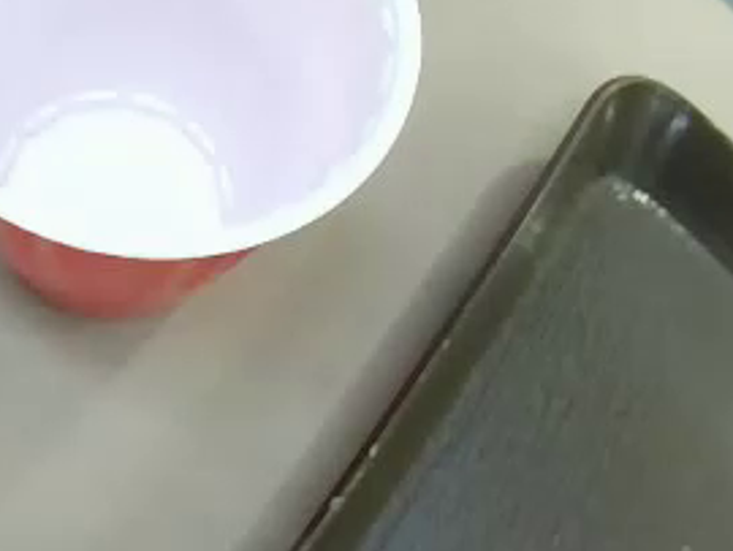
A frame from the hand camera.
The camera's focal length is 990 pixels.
Prompt: which one is more distant the spot at pixel (685, 63) or the spot at pixel (389, 256)
Response: spot at pixel (685, 63)

Prompt: How far does the spot at pixel (528, 33) lie from the point of view of this shot, in cm? Leave out the unit.
Response: 32.4

Prompt: Can you see whether the spot at pixel (384, 142) or the spot at pixel (42, 324) is farther from the camera?
Response: spot at pixel (42, 324)

Prompt: What's the distance between the spot at pixel (528, 33) and the spot at pixel (685, 63), in cm? Leave out the unit.
Response: 6.5

